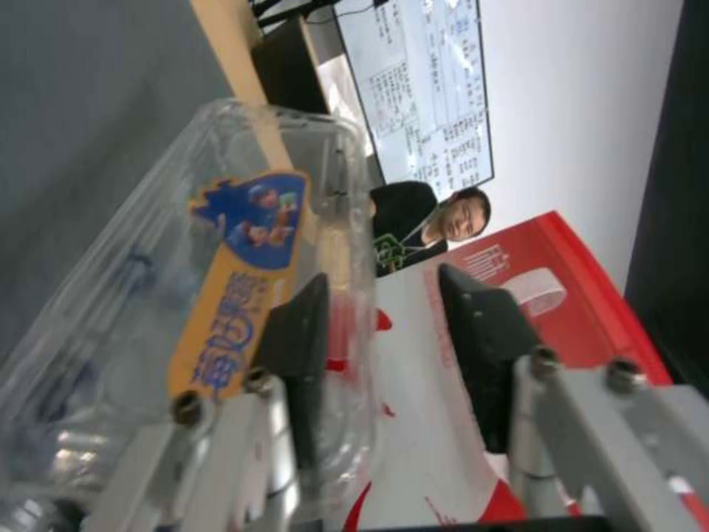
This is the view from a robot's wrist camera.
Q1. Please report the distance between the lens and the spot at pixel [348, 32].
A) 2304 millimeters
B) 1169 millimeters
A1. A

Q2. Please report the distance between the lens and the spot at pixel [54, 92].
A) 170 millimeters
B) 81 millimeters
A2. A

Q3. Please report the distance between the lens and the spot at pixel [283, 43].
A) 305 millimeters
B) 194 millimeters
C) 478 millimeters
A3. C

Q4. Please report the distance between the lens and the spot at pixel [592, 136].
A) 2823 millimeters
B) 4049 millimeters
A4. A

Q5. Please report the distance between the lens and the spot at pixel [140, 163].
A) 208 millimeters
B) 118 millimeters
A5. A

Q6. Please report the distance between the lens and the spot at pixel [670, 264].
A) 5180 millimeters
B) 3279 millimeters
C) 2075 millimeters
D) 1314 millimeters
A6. B

